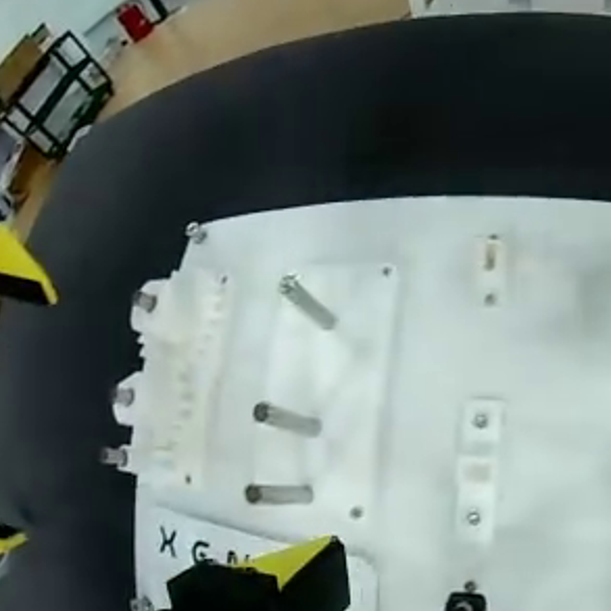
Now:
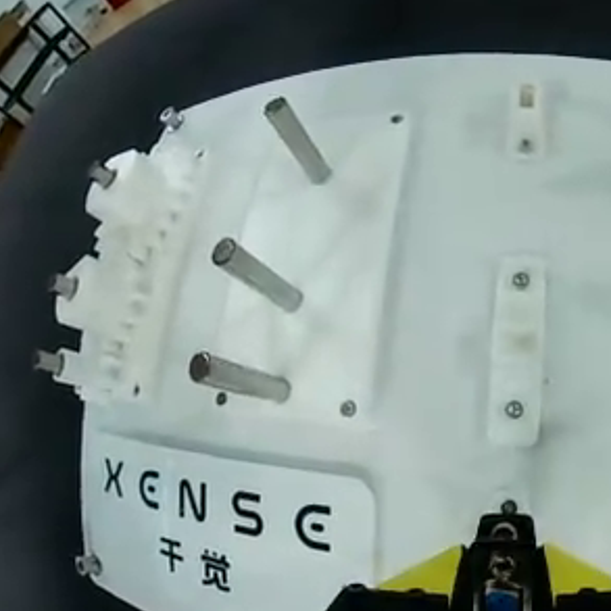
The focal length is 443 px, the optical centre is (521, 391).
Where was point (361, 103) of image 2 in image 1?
[359, 247]
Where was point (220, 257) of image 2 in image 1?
[259, 415]
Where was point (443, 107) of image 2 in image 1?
[426, 255]
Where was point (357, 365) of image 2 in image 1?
[362, 481]
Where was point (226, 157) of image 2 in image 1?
[249, 283]
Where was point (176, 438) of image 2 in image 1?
[223, 519]
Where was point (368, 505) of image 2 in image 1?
[372, 579]
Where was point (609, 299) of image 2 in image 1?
[552, 433]
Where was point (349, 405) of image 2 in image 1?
[357, 510]
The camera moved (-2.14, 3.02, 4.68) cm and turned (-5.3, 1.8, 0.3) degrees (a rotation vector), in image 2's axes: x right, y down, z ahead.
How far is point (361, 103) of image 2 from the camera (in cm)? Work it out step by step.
In image 1: (359, 247)
Lens distortion: too large to triangulate
Depth by eye ≈ 15.0 cm
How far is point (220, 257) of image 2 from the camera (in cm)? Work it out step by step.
In image 1: (259, 415)
Lens distortion: too large to triangulate
Depth by eye ≈ 9.0 cm
